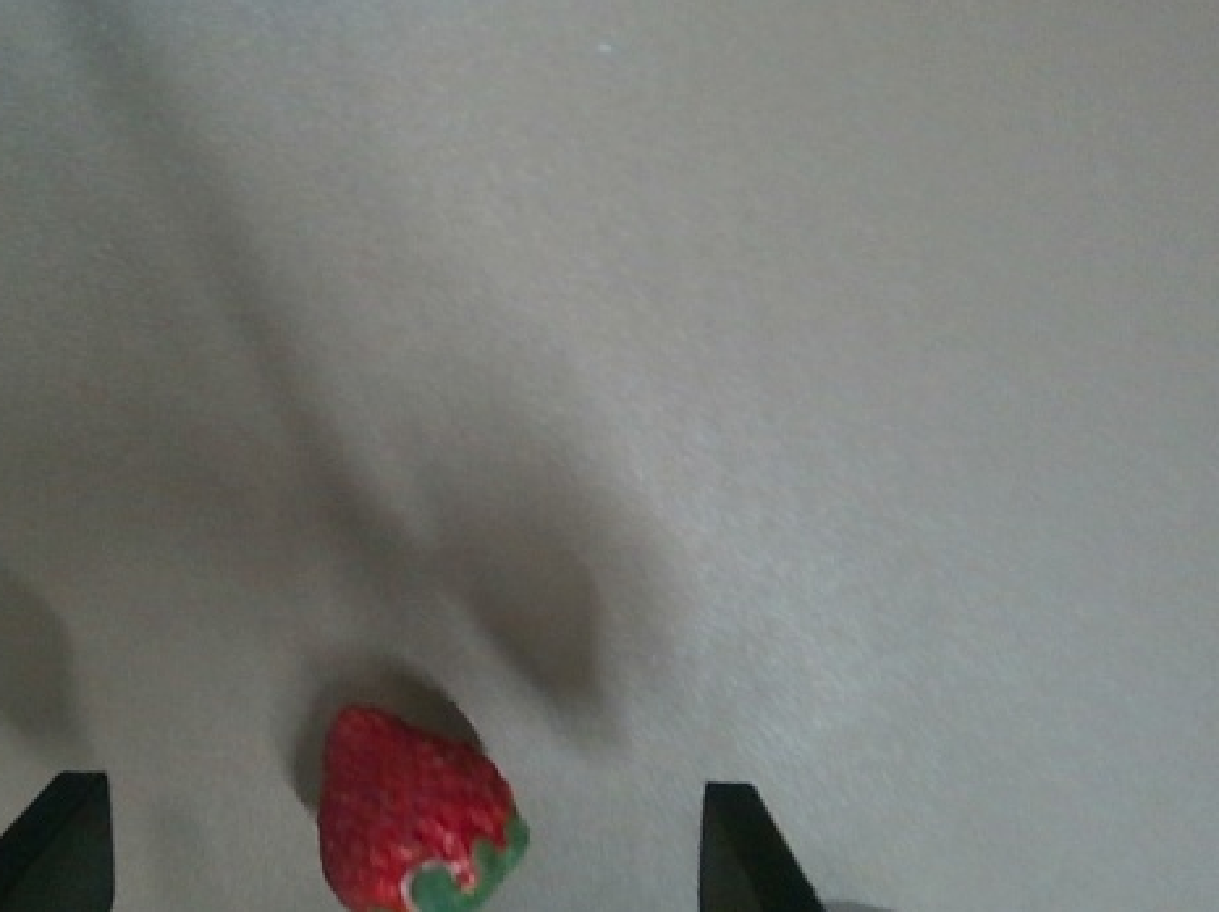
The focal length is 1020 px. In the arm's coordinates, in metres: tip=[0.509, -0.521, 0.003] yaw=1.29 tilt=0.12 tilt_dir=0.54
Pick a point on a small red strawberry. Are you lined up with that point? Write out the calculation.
Small red strawberry: pixel (415, 829)
Where the gripper would land: (408, 840)
Error right in the image ≈ 0.001 m
Error up in the image ≈ 0.008 m
Image right, in the arm's axes = (cos(yaw), sin(yaw)) = (cos(1.29), sin(1.29)) = (0.277, 0.961)
Image up, in the arm's axes = (-sin(yaw), cos(yaw)) = (-0.961, 0.277)
Move = error right × image right + error up × image up = 0.001 × (0.277, 0.961) + 0.008 × (-0.961, 0.277) = (-0.007, 0.003) m
Goal = tip + move = (0.509, -0.521) + (-0.007, 0.003) = (0.502, -0.518) m
Length of the move = √((-0.007)² + 0.003²) = 0.008 m
Lined up (within 0.02 m)? 0.008 < 0.02, so yes
